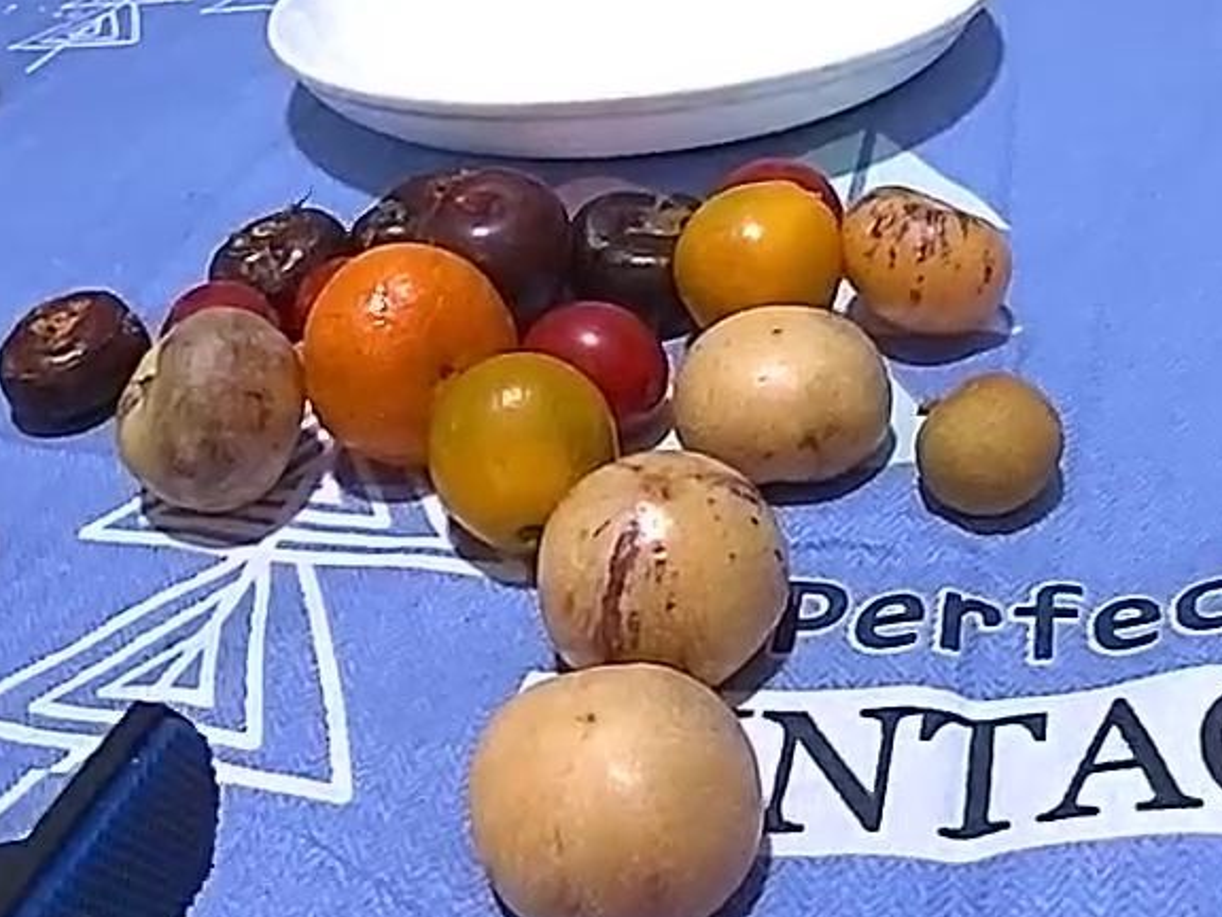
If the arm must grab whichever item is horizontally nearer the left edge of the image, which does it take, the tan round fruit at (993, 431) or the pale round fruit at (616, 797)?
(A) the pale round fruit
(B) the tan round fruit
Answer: A
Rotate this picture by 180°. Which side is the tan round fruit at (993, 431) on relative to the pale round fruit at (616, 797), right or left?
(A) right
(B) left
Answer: B
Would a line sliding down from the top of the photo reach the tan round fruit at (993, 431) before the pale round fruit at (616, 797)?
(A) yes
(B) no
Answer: A
